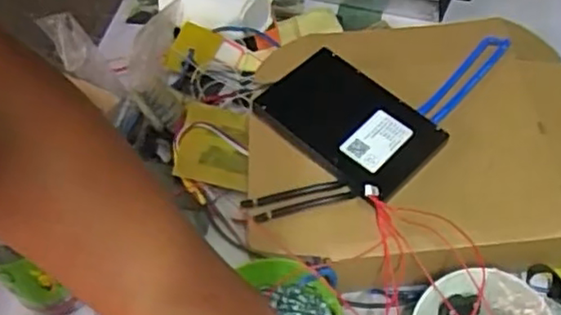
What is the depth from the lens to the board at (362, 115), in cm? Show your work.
Edges: (286, 74), (414, 174)
Real size across the view ≈ 15.4 cm
Apparent size = √((414 − 286)² + (174 − 74)²) = 162 px
Focal length ≈ 650 px
Depth = focal length × real size ÷ apparent size = 650 × 15.4 ÷ 162 = 61.8 cm
